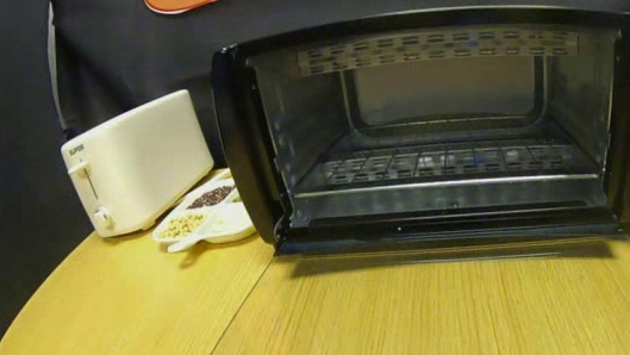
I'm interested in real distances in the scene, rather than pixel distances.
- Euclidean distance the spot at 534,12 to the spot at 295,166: 22.1 cm
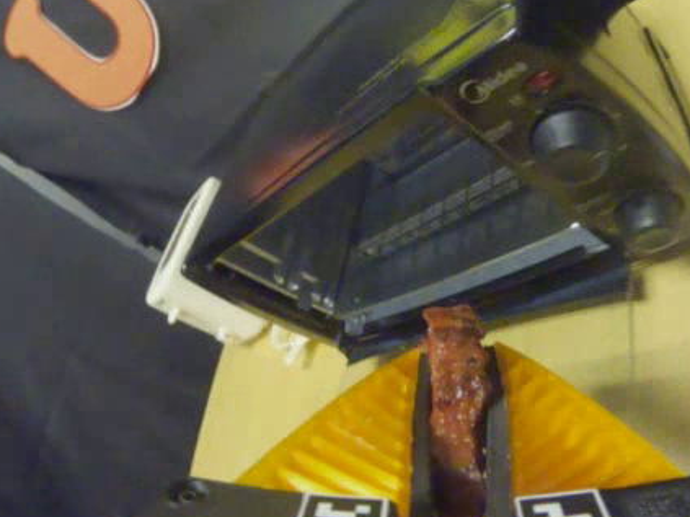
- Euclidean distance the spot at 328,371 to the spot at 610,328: 31.0 cm
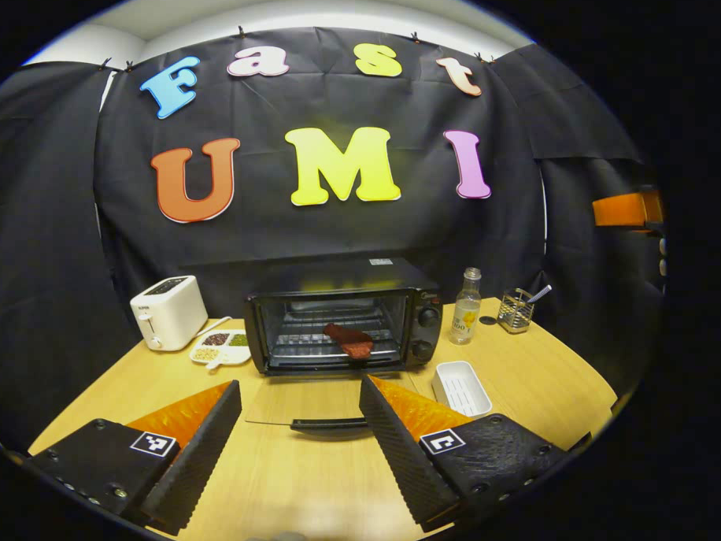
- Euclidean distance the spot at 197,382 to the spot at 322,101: 94.9 cm
